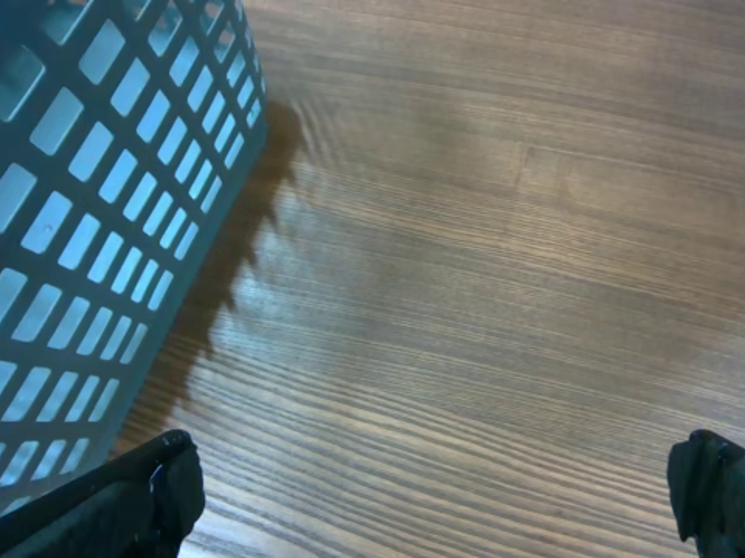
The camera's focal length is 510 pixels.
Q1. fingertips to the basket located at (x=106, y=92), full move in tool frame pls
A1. 14.8 cm left, 5.0 cm up and 16.2 cm forward

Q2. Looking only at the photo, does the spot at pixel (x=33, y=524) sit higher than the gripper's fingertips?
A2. No

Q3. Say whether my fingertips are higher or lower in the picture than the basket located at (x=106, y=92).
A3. Lower

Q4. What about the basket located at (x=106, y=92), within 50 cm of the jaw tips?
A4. Yes

